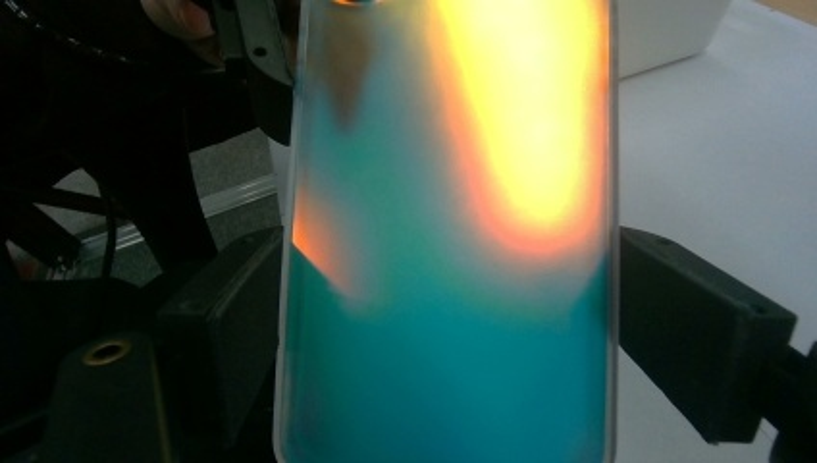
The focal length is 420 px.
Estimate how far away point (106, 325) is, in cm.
30.5
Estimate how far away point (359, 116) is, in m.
0.081
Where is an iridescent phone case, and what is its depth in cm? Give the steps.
Pixel: (446, 354)
Endpoints: (289, 231), (613, 231)
Size in the image = 613 − 289 = 324 px
True size ≈ 6.3 cm
Distance = focal length × true size / size in the image = 420 × 6.3 / 324 = 8.2 cm
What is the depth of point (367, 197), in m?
0.080
